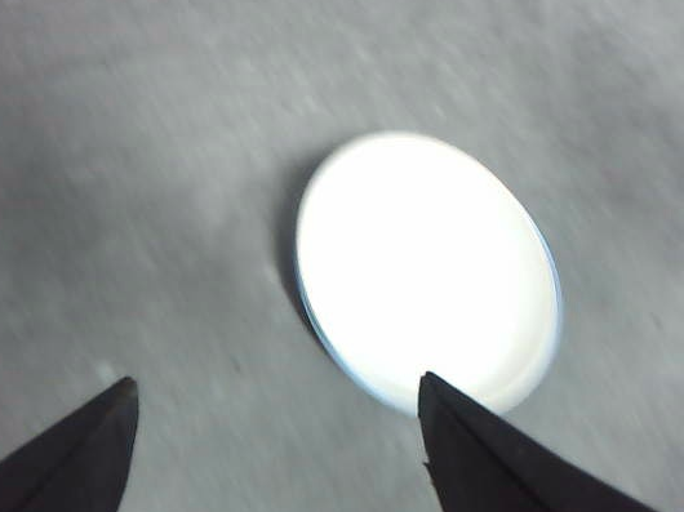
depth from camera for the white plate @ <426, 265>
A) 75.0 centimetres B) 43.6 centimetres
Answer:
B)
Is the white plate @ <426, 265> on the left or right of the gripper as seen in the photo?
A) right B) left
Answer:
A)
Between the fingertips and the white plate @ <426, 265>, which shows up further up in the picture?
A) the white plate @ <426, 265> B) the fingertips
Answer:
A)
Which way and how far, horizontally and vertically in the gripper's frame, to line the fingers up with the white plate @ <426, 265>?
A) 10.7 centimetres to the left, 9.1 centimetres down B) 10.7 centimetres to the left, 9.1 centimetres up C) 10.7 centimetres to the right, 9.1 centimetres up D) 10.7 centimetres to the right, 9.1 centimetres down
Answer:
D)
